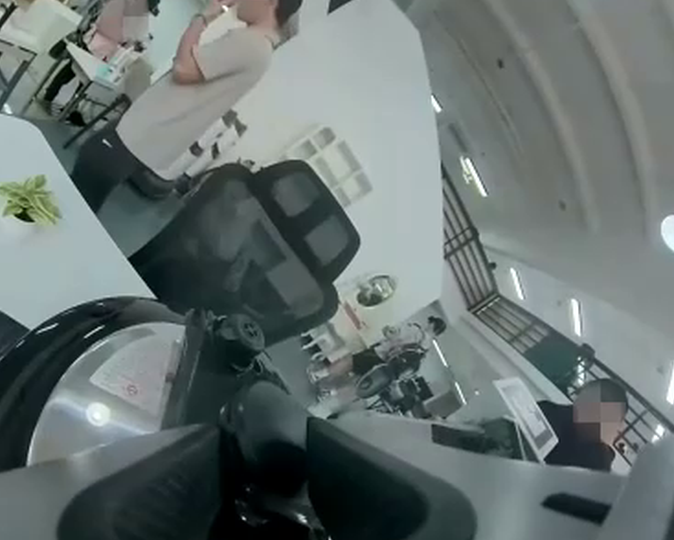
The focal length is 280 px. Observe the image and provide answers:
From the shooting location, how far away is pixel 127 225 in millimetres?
1784

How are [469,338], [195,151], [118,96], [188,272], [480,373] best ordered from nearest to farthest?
[188,272] < [118,96] < [195,151] < [480,373] < [469,338]

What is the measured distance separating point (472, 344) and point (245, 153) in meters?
5.75

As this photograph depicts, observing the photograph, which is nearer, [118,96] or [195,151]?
[118,96]

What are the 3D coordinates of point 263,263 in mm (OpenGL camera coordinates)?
(-207, 20, -772)

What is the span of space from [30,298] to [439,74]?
8.41 meters

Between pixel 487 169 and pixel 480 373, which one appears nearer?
pixel 480 373

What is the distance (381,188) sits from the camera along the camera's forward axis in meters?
3.94

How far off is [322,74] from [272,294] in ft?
12.15

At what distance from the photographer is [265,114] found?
331.5 centimetres

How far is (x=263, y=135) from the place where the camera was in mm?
3368

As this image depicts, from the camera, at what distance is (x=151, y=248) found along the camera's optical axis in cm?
67.4

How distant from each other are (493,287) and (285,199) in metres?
7.30

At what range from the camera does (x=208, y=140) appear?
235.6cm

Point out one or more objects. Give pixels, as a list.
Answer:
- black handle [259, 430]

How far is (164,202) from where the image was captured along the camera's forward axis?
2.48m

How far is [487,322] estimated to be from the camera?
6.22 meters

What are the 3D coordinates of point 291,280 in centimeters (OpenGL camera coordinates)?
(-13.0, -2.9, -79.4)
